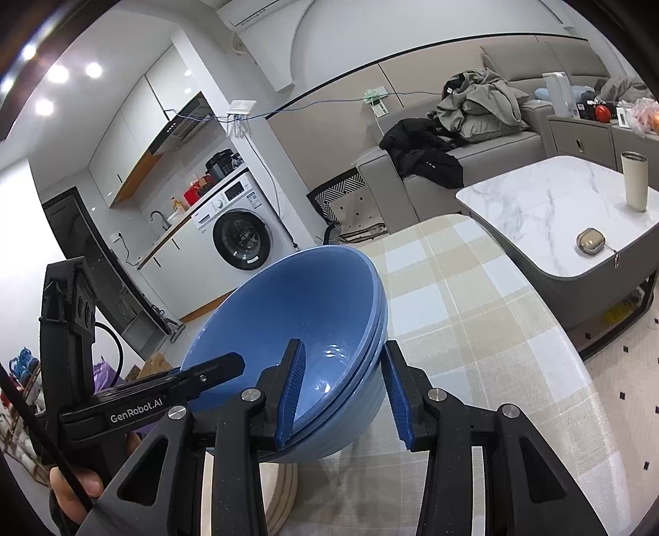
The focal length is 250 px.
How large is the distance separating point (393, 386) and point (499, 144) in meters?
1.514

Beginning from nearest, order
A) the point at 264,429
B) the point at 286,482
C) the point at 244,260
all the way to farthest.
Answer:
the point at 264,429
the point at 286,482
the point at 244,260

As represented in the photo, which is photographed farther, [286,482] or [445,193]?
[445,193]

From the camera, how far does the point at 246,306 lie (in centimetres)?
22.2

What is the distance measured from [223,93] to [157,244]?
147.7 centimetres

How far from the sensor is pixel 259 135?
145.4 centimetres

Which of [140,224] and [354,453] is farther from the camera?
[140,224]

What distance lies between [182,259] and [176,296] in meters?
0.526

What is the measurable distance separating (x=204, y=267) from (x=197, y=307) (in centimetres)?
54.8

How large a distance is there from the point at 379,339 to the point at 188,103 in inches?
85.90

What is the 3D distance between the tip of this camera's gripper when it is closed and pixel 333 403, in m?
0.034

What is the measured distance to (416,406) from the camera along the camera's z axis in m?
0.074

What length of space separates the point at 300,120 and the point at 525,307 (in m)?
2.043

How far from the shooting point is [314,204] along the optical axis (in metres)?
1.973

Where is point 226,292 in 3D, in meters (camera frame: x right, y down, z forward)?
(-1.019, 0.061, 2.098)

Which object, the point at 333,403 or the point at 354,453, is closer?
the point at 333,403

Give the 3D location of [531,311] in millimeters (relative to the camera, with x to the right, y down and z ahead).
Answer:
(202, 28, 209)

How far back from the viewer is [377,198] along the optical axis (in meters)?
1.295

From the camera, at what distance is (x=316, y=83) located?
1509mm

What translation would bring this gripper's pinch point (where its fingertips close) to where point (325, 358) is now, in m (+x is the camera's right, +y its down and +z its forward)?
(-0.013, 0.024, 0.076)

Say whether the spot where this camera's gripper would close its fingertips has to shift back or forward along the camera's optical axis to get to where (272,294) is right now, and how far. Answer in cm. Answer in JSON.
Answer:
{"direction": "forward", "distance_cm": 9.5}

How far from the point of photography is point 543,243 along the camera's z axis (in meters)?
0.370

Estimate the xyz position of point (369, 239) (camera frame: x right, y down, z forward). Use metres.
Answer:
(0.192, -0.303, 1.663)

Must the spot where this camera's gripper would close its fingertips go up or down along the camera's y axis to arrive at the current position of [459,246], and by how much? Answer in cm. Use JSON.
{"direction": "up", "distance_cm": 9.8}

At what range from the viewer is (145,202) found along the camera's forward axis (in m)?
2.150

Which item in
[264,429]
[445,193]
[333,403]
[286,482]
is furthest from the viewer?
[445,193]

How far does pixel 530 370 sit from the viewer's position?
167 mm
